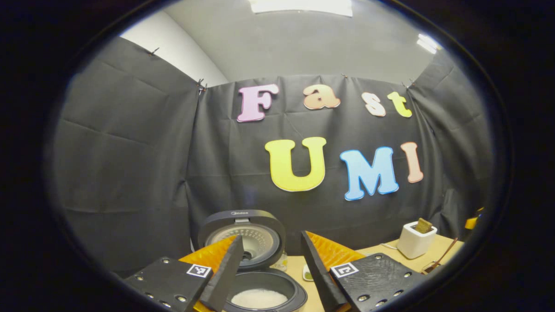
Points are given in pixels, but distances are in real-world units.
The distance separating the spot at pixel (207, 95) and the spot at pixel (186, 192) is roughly 0.931 metres.
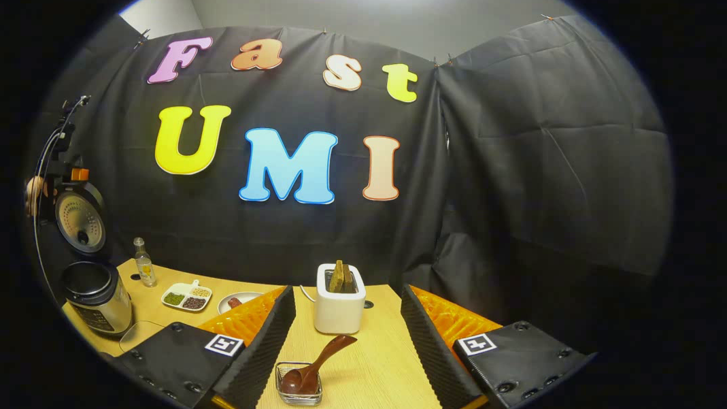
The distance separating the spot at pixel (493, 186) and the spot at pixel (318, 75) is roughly 0.883 metres.
